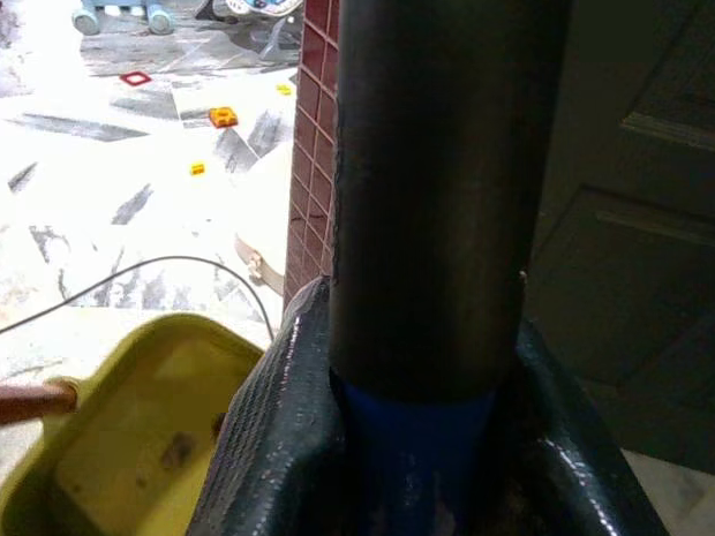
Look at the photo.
closest to cam between the spot at [412, 473] and the spot at [93, 345]?
Answer:
That would be the spot at [412, 473].
please estimate depth for the spot at [165, 140]
Answer:
That's 128.2 centimeters.
From where this photo was taken, how far away is the spot at [428, 62]?
Answer:
It's 6.0 centimeters away.
What distance is the spot at [8, 228] from the camera at?
Answer:
I'd estimate 100.1 centimeters.
What is the distance between the camera and the spot at [7, 104]?
Answer:
I'd say 129.3 centimeters.
Could you check if the spot at [682, 495] is closer to the camera than 200 centimeters? Yes or no?
Answer:
Yes.
Measure how far the spot at [8, 228] and the spot at [165, 140] are from each other.
Answer:
About 44.7 centimeters, straight-line.
Judging from the image, how far is the spot at [93, 345] from the spot at [682, 495]?
Answer:
Looks like 109.5 centimeters.
